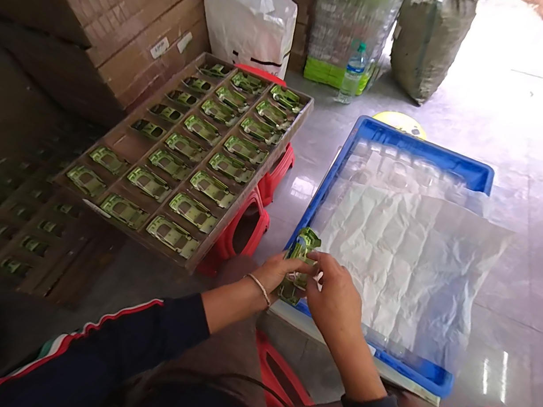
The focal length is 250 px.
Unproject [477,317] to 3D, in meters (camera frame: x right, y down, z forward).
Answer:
(0.841, 0.465, 1.018)

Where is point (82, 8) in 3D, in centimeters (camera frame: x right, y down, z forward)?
(-48.2, -49.6, 63.4)

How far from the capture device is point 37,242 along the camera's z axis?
87.5 centimetres

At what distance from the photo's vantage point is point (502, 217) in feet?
4.002

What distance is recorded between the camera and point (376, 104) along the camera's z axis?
152.6cm

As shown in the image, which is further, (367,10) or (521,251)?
(367,10)

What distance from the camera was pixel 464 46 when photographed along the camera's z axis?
1788 mm

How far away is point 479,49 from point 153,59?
7.149 ft

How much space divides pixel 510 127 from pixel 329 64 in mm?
1142

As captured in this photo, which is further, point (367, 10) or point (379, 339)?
point (367, 10)

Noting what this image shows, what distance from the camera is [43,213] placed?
3.053 ft

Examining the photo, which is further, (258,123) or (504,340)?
(504,340)

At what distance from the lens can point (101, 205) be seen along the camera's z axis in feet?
2.102

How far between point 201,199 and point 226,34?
2.511 ft

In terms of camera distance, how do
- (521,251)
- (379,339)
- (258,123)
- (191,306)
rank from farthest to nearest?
(521,251) → (258,123) → (379,339) → (191,306)

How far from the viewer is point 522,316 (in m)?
1.008

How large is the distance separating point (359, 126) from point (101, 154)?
2.445ft

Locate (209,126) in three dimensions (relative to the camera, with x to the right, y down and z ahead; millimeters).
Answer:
(-192, -239, 777)

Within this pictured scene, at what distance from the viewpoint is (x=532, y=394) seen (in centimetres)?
90.4

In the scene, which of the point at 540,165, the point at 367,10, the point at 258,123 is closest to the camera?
the point at 258,123

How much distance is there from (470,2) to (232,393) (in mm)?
1854

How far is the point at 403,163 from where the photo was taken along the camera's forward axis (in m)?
0.670

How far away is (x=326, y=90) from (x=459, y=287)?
141.5 centimetres
